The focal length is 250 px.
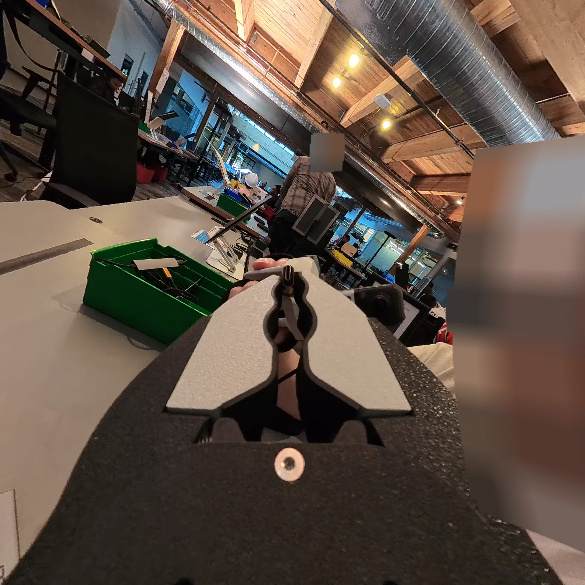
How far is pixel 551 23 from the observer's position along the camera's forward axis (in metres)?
1.58

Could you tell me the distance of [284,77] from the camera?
480.6 centimetres

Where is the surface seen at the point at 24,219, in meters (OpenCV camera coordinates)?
(-0.586, -0.160, 0.537)

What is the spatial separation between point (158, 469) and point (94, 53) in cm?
304.4

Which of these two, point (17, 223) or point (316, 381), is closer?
point (316, 381)

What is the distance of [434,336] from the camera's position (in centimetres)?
150.2

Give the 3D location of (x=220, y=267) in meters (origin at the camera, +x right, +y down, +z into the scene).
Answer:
(-0.308, -0.106, 1.044)

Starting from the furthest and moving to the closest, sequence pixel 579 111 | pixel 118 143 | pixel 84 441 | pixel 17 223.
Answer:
pixel 579 111, pixel 118 143, pixel 17 223, pixel 84 441

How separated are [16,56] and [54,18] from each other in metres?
5.11

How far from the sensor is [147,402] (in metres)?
0.06

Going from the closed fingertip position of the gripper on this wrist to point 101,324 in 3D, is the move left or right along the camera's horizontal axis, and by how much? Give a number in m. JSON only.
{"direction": "left", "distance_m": 0.326}

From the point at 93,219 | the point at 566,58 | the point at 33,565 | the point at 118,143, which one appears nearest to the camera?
the point at 33,565

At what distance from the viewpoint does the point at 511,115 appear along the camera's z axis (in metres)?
2.11

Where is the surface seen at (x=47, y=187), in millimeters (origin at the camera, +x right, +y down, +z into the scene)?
(-956, -410, 958)

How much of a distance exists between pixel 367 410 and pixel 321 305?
0.05 meters

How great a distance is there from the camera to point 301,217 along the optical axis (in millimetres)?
1881

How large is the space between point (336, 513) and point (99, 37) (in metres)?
7.79

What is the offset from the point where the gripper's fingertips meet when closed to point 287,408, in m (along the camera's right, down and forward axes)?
(-0.008, 0.227, 0.318)

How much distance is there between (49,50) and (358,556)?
282.06 inches

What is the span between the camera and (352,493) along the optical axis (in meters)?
0.04

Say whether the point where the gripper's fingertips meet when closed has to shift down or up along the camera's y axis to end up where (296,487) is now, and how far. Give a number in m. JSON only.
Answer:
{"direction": "down", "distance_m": 0.045}

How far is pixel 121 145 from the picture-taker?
4.249 ft

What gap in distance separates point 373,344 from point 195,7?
7057mm

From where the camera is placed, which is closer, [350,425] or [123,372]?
[350,425]

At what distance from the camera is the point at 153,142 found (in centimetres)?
354.9

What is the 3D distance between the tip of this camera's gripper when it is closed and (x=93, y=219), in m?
0.92

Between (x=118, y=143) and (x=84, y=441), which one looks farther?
(x=118, y=143)
